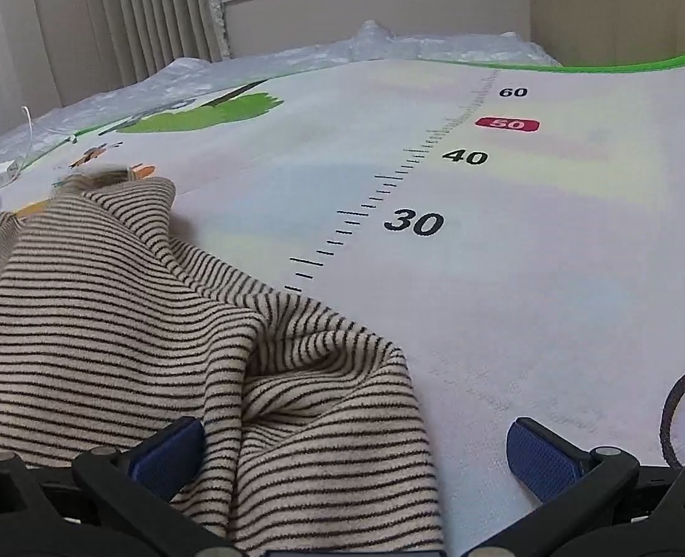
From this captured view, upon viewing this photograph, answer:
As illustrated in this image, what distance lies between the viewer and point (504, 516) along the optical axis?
0.109 m

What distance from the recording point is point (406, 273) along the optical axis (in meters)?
0.210

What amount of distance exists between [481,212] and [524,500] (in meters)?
0.168

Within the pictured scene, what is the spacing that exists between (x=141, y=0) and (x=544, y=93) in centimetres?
224.5

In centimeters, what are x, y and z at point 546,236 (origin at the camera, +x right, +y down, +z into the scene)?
(10.3, -2.3, 21.9)

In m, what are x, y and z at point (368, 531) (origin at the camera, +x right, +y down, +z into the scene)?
(0.007, 0.066, 0.108)

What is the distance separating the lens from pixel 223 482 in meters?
0.117

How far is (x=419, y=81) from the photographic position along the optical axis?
20.03 inches

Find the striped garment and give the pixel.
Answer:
[114,328]

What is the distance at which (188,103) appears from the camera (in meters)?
0.688

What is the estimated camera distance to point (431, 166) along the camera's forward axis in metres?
0.304

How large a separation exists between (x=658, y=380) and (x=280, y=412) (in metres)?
0.134

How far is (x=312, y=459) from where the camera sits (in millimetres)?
118

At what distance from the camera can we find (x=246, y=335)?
146mm

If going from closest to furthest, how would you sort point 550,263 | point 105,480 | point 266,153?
point 105,480 < point 550,263 < point 266,153

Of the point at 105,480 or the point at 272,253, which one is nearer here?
the point at 105,480

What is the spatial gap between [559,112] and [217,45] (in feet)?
6.693

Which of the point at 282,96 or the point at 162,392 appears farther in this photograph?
the point at 282,96
